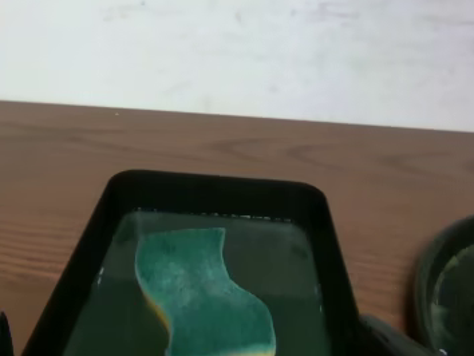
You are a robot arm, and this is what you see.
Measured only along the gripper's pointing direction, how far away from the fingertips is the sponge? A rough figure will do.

0.13 metres

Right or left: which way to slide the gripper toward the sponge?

right

